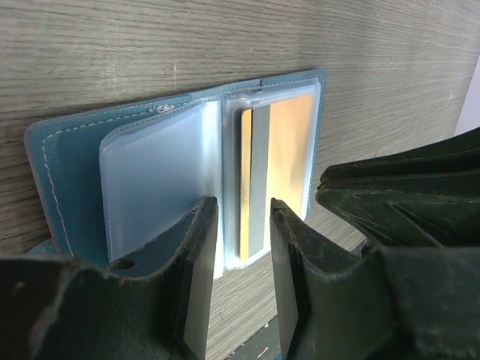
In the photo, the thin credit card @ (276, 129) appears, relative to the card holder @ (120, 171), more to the right.
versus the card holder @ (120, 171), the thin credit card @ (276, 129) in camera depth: farther
